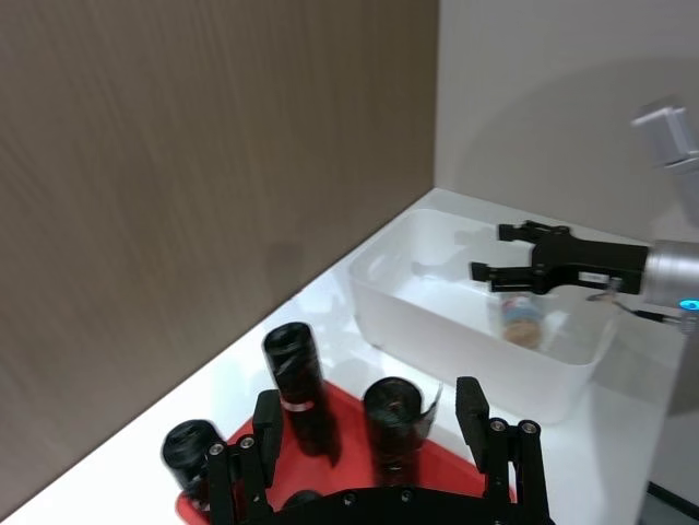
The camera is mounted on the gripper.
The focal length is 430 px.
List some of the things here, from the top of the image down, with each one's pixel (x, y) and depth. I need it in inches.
white plastic bin: [417, 301], 25.9 in
black bottle: [289, 349], 15.0 in
black bottle: [398, 429], 12.4 in
black bottle: [185, 447], 12.4 in
red tray: [440, 469], 15.7 in

